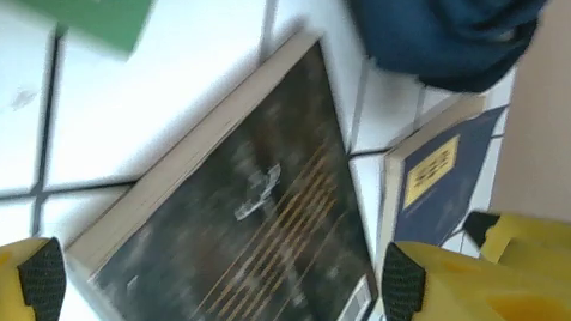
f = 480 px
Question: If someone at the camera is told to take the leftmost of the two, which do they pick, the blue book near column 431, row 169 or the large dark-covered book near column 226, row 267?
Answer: the large dark-covered book

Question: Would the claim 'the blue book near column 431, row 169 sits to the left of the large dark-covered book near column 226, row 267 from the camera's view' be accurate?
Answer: no

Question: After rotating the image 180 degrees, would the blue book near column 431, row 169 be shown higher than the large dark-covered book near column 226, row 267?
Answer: no

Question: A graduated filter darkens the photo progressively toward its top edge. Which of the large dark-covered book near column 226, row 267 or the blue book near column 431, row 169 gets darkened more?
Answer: the blue book

